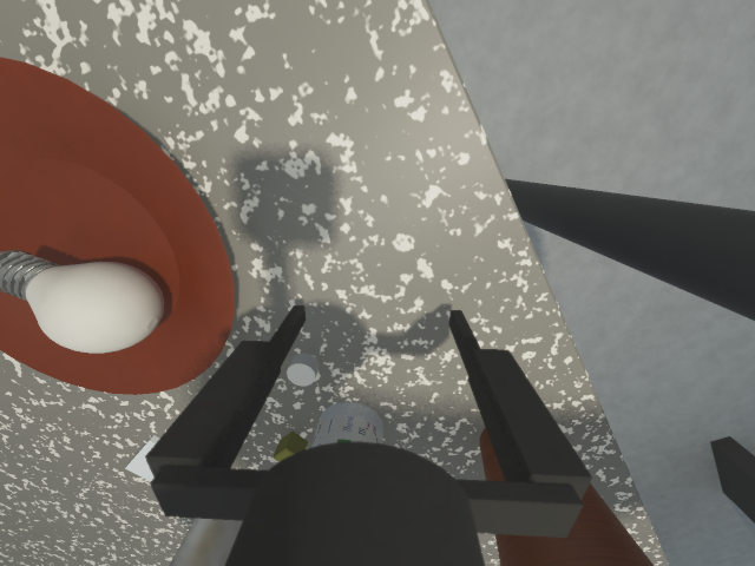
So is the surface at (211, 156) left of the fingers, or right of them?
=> The answer is left.
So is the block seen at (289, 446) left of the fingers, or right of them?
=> The answer is left.
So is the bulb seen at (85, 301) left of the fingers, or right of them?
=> The answer is left.
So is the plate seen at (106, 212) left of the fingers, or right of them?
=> The answer is left.
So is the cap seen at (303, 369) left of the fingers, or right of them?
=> The answer is left.
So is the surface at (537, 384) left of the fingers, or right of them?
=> The answer is right.
